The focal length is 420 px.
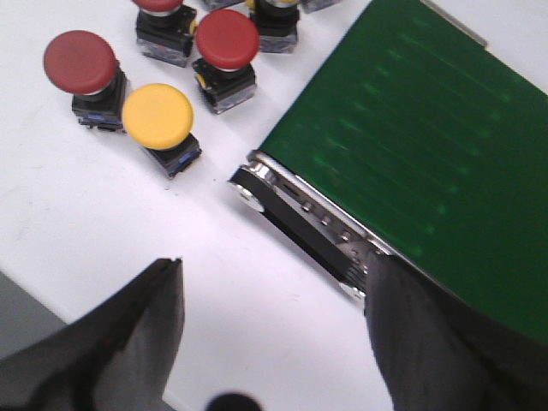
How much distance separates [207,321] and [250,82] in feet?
0.555

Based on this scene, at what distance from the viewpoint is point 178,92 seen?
0.245 metres

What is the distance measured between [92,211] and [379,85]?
210 mm

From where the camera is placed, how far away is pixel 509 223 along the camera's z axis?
259 millimetres

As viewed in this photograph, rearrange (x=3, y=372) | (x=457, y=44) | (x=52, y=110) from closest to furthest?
(x=3, y=372) < (x=457, y=44) < (x=52, y=110)

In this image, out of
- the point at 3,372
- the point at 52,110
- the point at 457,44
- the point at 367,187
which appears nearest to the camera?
the point at 3,372

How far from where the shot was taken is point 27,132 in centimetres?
29.9

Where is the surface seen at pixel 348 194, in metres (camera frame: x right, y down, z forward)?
(0.043, 0.005, 0.247)

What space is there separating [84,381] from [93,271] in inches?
9.51

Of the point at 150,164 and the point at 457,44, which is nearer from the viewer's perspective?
the point at 457,44

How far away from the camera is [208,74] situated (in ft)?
0.940

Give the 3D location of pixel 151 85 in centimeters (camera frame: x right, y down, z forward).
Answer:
(-7.1, -5.8, 24.3)

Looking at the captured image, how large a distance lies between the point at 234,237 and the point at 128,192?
0.082m

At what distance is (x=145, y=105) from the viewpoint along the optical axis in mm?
240

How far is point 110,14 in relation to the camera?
32.8cm

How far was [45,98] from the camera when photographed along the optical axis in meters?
0.306

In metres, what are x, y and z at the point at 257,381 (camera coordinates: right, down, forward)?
(-0.012, 0.131, 0.284)

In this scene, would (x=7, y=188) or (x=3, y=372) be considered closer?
(x=3, y=372)

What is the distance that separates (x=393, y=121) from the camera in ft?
0.859

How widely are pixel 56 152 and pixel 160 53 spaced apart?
102 millimetres

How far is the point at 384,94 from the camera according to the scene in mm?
265

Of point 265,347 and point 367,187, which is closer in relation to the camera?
point 367,187

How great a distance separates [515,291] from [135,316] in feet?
0.790
